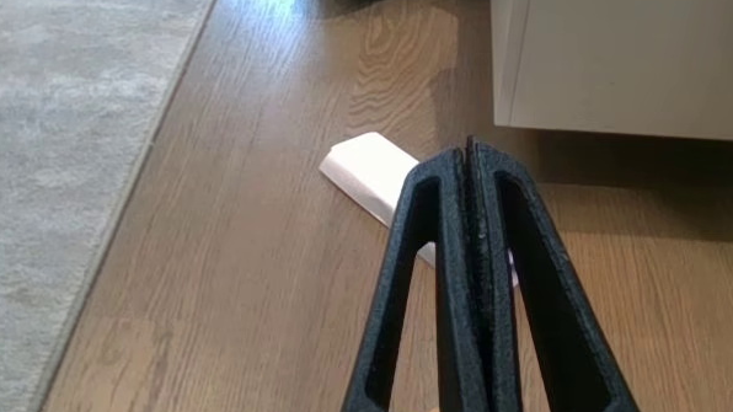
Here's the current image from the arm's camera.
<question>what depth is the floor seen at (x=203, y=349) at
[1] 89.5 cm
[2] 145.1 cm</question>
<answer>[1] 89.5 cm</answer>
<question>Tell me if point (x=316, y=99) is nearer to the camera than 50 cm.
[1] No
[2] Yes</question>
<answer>[1] No</answer>
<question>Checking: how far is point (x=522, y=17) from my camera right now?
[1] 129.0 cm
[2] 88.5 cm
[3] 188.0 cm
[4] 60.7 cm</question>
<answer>[2] 88.5 cm</answer>
